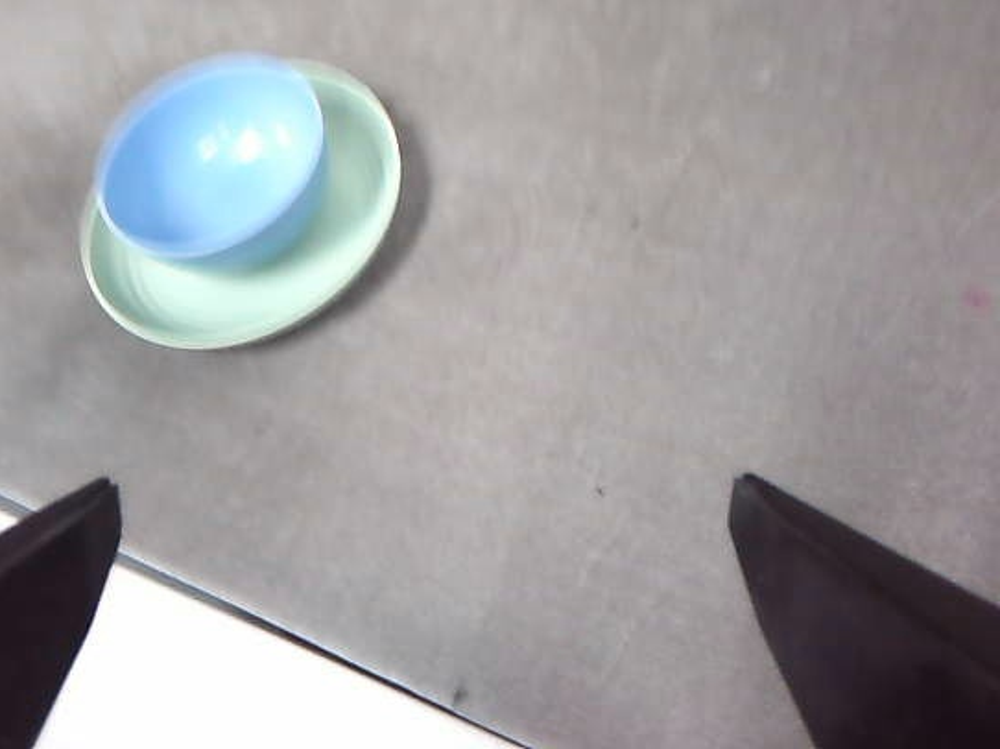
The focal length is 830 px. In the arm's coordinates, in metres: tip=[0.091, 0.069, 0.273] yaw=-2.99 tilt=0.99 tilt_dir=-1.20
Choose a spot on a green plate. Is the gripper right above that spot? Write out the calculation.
Green plate: at (185, 307)
Where the gripper would land: (620, 727)
Offset right in the picture ≈ -0.225 m
Offset up in the picture ≈ 0.227 m
Picture right, in the arm's axes = (cos(yaw), sin(yaw)) = (cos(-2.99), sin(-2.99)) = (-0.989, -0.151)
Picture up, in the arm's axes = (-sin(yaw), cos(yaw)) = (0.151, -0.989)
Move = offset right * picture right + offset up * picture up = -0.225 * (-0.989, -0.151) + 0.227 * (0.151, -0.989) = (0.257, -0.191) m
Target = tip + move = (0.091, 0.069) + (0.257, -0.191) = (0.348, -0.122) m
Length of the move = sqrt(0.257^2 + (-0.191)^2) = 0.320 m
Lined up (within 0.02 m)? 0.320 >= 0.02, so no
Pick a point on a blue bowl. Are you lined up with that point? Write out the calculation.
Blue bowl: at (214, 163)
Where the gripper would land: (620, 727)
Offset right in the picture ≈ -0.207 m
Offset up in the picture ≈ 0.315 m
Picture right, in the arm's axes = (cos(yaw), sin(yaw)) = (cos(-2.99), sin(-2.99)) = (-0.989, -0.151)
Picture up, in the arm's axes = (-sin(yaw), cos(yaw)) = (0.151, -0.989)
Move = offset right * picture right + offset up * picture up = -0.207 * (-0.989, -0.151) + 0.315 * (0.151, -0.989) = (0.252, -0.280) m
Target = tip + move = (0.091, 0.069) + (0.252, -0.280) = (0.343, -0.211) m
Length of the move = sqrt(0.252^2 + (-0.280)^2) = 0.377 m
Lined up (within 0.02 m)? 0.377 >= 0.02, so no
